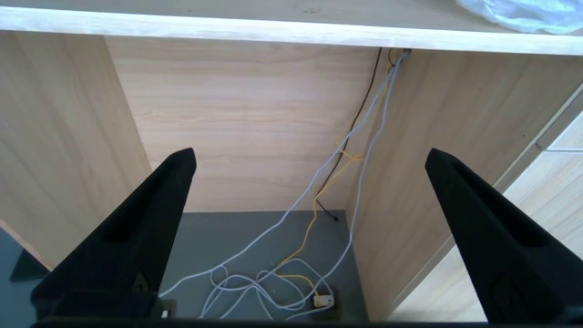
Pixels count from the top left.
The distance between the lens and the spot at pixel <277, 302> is 105.8 cm.
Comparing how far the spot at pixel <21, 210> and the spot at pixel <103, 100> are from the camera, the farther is the spot at pixel <103, 100>.
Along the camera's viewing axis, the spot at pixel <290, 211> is 126.7 cm out.
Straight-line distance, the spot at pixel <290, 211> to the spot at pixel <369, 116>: 53.1 cm.
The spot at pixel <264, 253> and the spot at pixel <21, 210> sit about 78.9 cm from each other.
